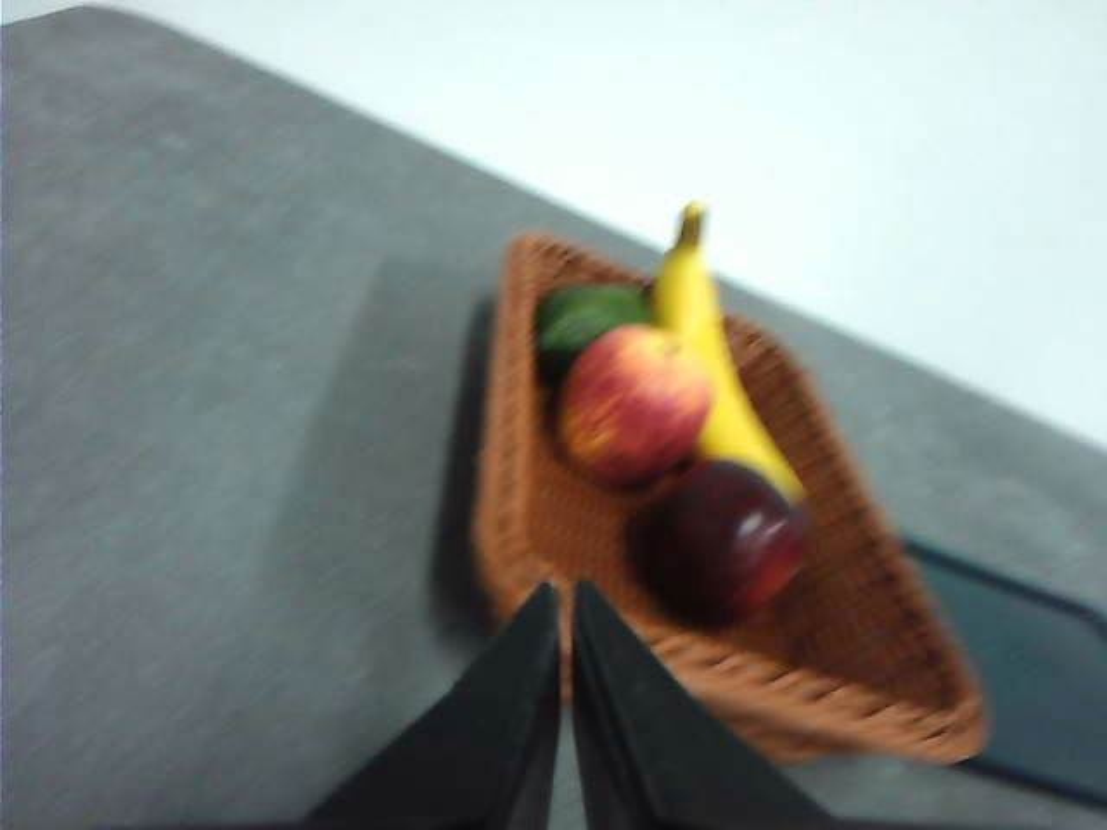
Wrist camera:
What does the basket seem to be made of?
It seems to be made of woven wicker or a plastic imitation of it.
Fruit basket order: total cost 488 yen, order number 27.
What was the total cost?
488 yen
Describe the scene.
An orange-brown basket holding a banana, a red and yellow fruit, a dark purple-red fruit and something green sits on a grey surface. Dark gripper fingers point in from the bottom edge, and part of a dark flat object shows at the right. The view is tilted and slightly blurry, with a white background at the top.
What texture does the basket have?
Woven
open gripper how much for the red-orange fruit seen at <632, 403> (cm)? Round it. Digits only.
7
